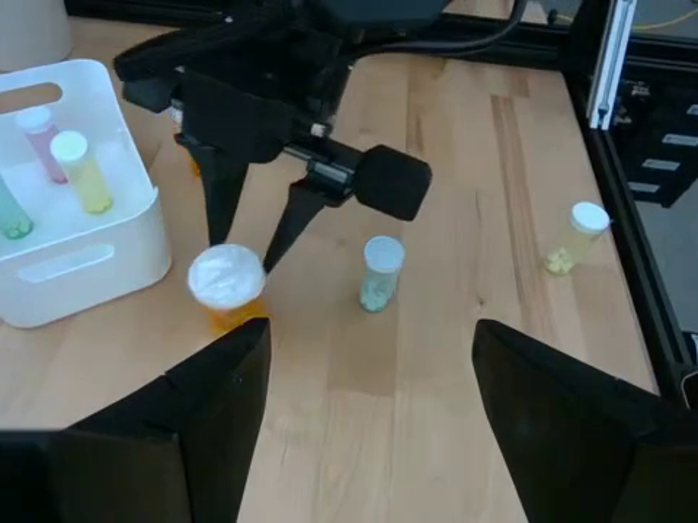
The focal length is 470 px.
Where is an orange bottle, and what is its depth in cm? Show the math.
Location: (223, 285)
Edges: (197, 299), (263, 271)
Apparent size = √((263 - 197)² + (299 - 271)²) = 72 px
Actual size ≈ 4.3 cm
Depth = focal length × actual size / apparent size = 470 × 4.3 / 72 = 28.1 cm
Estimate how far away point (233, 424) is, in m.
0.081
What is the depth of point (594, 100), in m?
0.514
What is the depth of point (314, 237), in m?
0.397
